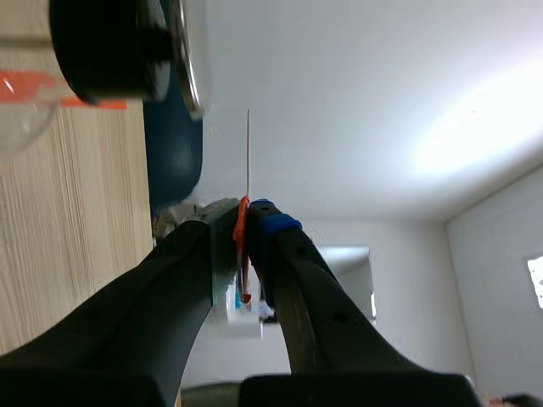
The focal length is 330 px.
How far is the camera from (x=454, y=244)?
8.392ft

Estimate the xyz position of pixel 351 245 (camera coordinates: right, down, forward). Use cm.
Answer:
(58.7, 34.5, 260.4)

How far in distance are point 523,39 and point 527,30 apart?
0.030 meters

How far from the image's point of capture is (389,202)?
228.4 centimetres

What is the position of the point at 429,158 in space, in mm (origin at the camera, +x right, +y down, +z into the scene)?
(798, -226, 1724)

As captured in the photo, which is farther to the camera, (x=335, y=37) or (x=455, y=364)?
(x=455, y=364)

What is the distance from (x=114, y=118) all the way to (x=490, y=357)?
2.640 m

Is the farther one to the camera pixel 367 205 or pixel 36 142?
pixel 367 205

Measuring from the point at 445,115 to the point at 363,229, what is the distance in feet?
4.530

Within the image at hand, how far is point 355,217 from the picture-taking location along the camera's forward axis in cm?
257.9

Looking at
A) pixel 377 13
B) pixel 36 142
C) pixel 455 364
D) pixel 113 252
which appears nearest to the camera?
pixel 36 142

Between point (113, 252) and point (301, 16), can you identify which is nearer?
point (113, 252)

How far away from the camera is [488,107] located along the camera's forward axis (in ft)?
4.398

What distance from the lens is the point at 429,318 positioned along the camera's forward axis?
2.447 metres

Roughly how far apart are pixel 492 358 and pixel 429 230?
967 mm

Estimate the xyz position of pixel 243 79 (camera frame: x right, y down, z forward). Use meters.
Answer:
(-0.119, -0.445, 1.205)

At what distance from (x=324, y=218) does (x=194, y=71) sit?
2513mm

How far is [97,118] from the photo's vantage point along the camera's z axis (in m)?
0.353

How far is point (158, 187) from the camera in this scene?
0.540m

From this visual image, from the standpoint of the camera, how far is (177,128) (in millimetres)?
553

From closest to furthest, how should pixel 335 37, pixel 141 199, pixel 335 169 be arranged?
pixel 141 199 < pixel 335 37 < pixel 335 169

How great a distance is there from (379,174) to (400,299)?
1.128 metres

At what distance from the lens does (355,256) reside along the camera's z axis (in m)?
2.632
